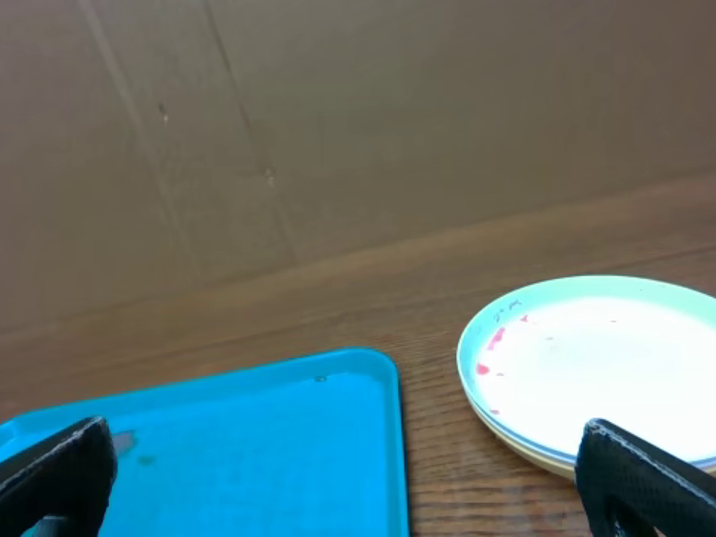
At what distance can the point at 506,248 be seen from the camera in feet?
1.754

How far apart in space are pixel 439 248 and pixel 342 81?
22.3 cm

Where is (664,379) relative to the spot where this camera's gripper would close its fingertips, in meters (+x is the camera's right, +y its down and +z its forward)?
(0.201, 0.037, 0.221)

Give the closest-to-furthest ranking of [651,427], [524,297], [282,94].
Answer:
1. [651,427]
2. [524,297]
3. [282,94]

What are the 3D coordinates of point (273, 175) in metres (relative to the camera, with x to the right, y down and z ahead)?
(-0.105, -0.117, 0.602)

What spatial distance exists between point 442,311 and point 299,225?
0.815 ft

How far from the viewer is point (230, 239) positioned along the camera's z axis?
0.644 m

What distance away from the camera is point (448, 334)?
1.398 feet

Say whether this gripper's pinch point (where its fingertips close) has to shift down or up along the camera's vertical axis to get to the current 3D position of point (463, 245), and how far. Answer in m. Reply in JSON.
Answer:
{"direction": "up", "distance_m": 0.062}

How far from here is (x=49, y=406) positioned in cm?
49.9

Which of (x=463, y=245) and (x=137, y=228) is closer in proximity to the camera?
(x=463, y=245)

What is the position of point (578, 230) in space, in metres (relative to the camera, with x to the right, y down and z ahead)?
(0.236, -0.041, 0.525)

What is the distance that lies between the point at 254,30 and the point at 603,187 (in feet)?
1.455

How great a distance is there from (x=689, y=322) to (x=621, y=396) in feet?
0.265

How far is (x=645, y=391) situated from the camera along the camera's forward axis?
31.3 cm

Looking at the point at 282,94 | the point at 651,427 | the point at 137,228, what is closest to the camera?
the point at 651,427

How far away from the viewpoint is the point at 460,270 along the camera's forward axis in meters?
0.519

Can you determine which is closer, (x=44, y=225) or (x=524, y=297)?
(x=524, y=297)

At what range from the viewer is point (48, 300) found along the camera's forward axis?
708 mm

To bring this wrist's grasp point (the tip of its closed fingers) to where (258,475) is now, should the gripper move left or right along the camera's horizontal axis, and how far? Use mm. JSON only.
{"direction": "left", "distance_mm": 67}

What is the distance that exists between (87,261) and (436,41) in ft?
1.796

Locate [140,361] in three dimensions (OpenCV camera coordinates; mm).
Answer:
(-242, 104, 532)

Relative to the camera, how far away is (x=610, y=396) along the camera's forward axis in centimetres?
31.6

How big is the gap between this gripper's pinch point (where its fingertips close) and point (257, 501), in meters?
0.260

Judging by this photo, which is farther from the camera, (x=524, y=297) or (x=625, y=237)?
(x=625, y=237)

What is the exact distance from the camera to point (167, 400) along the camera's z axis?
44.0 cm

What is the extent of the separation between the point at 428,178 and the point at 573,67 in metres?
0.194
